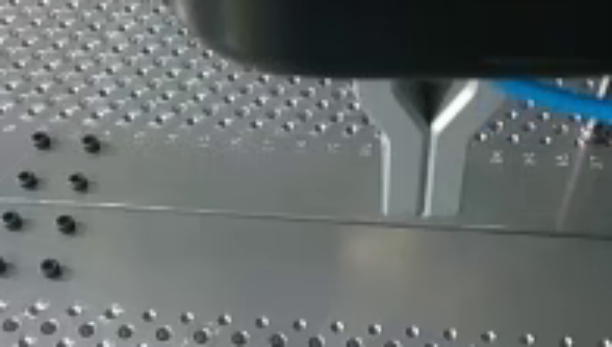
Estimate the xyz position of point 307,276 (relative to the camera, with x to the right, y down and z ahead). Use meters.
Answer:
(0.001, 0.056, 0.520)

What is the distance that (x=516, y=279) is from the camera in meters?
0.516

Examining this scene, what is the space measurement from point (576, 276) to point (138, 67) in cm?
30.7

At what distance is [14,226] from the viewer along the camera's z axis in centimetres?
54.4

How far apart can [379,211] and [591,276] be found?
12.4 centimetres

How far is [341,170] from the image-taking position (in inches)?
22.30

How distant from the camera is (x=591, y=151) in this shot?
1.874 ft

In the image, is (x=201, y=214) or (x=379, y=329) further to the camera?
(x=201, y=214)

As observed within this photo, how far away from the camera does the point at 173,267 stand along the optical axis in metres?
0.526

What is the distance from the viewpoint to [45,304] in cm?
51.5

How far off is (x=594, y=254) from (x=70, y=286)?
0.948 feet

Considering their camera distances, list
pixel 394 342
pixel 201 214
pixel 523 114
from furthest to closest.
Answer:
pixel 523 114 > pixel 201 214 > pixel 394 342

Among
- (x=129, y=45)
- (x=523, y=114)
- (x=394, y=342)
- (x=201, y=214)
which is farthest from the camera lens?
(x=129, y=45)

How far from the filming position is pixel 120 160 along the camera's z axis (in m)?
0.575

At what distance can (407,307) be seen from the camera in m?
0.506

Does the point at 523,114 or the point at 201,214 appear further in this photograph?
the point at 523,114

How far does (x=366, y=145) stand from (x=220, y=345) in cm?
15.8

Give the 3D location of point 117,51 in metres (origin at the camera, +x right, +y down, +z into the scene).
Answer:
(-0.125, -0.081, 0.636)

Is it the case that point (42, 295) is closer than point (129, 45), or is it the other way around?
point (42, 295)

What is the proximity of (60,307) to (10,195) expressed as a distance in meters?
0.087

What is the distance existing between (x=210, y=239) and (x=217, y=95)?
0.368ft

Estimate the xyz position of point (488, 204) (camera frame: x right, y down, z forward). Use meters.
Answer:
(0.106, 0.018, 0.548)

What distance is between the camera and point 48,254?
533mm
